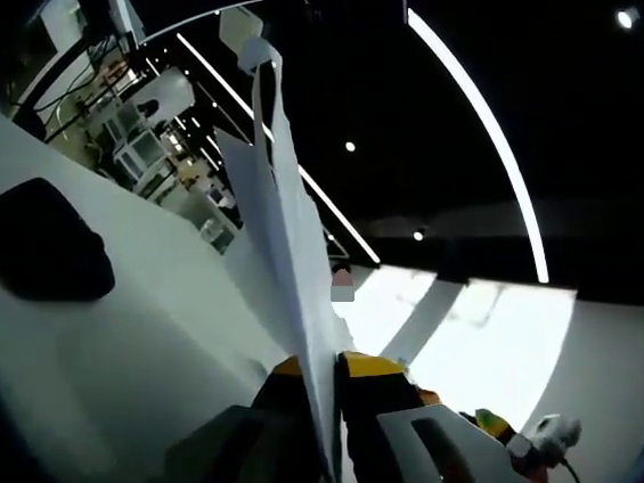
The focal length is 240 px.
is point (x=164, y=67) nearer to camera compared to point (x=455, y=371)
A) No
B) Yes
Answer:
A
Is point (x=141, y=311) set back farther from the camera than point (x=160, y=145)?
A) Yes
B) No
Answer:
B
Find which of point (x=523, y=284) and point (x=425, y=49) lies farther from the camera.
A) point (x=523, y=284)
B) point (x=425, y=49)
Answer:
A
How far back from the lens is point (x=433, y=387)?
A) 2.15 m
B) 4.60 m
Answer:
A
